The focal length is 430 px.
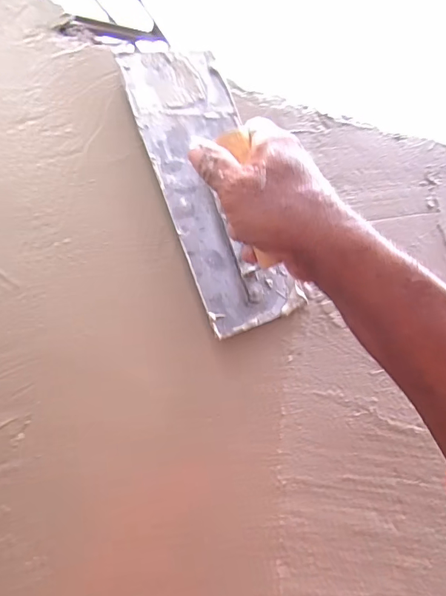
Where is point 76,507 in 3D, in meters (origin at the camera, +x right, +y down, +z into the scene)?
(-0.104, 0.148, 0.305)

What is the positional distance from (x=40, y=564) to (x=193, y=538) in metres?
0.11

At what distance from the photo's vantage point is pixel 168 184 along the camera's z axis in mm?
351

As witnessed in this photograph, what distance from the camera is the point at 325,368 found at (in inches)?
15.44

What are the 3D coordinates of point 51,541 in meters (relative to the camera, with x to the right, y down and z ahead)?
(-0.117, 0.166, 0.295)

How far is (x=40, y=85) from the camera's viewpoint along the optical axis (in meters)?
0.33

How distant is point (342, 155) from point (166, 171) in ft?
0.63

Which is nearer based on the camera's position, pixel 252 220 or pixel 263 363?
pixel 252 220

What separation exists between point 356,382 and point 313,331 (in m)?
0.06

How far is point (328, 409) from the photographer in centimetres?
38.6

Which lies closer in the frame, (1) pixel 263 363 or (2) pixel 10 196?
(2) pixel 10 196

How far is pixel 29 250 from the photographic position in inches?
12.41

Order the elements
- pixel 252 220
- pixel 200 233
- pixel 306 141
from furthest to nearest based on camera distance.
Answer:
pixel 306 141 → pixel 200 233 → pixel 252 220

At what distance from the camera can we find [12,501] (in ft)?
0.95

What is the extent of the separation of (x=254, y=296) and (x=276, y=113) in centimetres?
18.4

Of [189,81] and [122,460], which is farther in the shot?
[189,81]

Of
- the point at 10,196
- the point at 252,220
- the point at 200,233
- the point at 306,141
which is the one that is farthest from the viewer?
the point at 306,141

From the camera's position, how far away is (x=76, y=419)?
31.3 centimetres

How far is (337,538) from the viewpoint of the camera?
14.59 inches

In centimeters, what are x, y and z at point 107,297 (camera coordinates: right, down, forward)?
(-8.9, 0.0, 33.2)

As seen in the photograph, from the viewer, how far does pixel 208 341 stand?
353 millimetres

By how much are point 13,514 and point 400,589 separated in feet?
1.10

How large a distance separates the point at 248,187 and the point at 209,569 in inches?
11.27
